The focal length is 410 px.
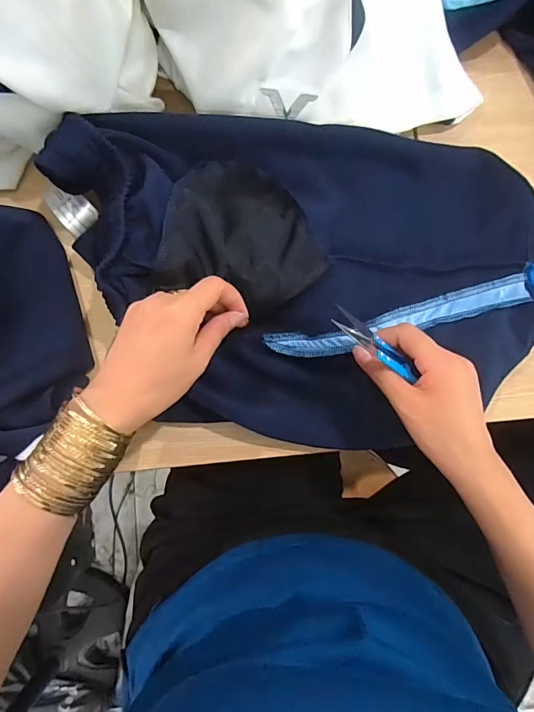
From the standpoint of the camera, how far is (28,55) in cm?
27.6

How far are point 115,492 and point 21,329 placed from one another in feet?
2.91

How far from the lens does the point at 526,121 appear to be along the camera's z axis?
0.40 m

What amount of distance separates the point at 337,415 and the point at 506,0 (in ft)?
1.37

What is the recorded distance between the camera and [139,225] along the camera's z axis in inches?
12.74

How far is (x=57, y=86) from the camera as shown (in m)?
0.29

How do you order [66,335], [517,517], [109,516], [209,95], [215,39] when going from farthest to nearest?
[109,516] → [66,335] → [209,95] → [215,39] → [517,517]

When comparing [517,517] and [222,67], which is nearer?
[517,517]

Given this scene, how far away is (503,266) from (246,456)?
294mm

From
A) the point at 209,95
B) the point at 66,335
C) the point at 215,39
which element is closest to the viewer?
the point at 215,39

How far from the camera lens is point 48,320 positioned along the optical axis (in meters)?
0.36

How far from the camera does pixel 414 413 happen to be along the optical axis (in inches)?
11.61

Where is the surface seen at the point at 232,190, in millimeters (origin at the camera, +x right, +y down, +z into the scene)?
(-30, -146, 360)

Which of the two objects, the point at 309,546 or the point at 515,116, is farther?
the point at 515,116

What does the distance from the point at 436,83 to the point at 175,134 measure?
0.24 metres

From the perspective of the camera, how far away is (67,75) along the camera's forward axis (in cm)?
29.2

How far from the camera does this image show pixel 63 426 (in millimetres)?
268

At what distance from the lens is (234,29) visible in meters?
0.30

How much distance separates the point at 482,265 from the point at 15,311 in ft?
1.36

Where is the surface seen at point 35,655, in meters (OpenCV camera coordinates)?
(-0.553, 0.715, 1.014)

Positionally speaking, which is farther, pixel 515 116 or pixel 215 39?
pixel 515 116

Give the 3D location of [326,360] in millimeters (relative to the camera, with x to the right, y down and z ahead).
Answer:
(52, 3, 360)

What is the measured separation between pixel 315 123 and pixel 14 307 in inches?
11.84
